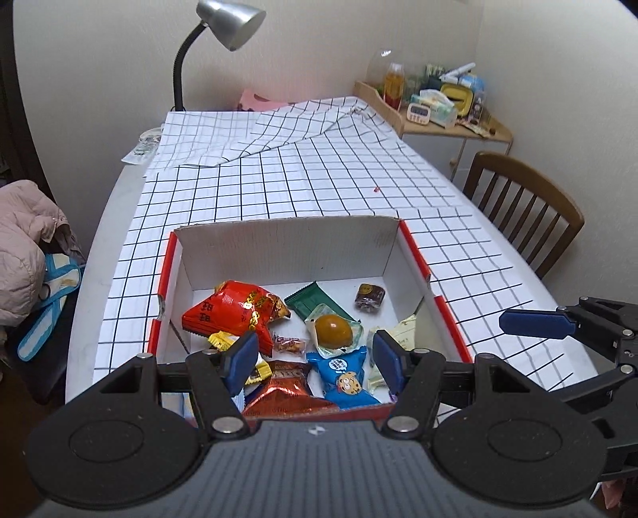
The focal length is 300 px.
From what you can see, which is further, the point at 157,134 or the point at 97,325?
the point at 157,134

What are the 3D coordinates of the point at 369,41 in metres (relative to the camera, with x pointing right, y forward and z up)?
(0.200, 0.873, 0.838)

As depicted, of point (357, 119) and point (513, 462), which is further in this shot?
point (357, 119)

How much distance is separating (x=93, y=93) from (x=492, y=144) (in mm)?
1484

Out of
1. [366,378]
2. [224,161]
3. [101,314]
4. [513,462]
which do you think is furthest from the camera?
[224,161]

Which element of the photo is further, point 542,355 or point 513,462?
point 542,355

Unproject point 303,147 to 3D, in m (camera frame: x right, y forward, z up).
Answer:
(-0.031, 0.724, 0.301)

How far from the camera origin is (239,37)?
56.2cm

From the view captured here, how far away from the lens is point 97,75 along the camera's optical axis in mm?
632

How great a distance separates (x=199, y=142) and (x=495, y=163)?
0.925m

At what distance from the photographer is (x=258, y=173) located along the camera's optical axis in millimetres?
619

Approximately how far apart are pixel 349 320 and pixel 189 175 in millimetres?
483

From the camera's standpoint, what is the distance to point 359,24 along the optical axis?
2.676 feet

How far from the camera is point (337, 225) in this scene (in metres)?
0.358

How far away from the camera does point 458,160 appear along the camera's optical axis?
0.974 metres

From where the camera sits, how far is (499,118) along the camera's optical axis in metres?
1.016

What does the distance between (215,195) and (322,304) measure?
1.124 ft

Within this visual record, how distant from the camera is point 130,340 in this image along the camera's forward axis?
32.8cm

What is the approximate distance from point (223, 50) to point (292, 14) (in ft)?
0.861

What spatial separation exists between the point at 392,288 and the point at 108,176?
1083mm

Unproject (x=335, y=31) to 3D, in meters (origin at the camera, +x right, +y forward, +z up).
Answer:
(0.068, 0.819, 0.830)

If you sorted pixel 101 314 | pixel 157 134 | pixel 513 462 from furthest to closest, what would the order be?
pixel 157 134, pixel 101 314, pixel 513 462

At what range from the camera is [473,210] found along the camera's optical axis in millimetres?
594
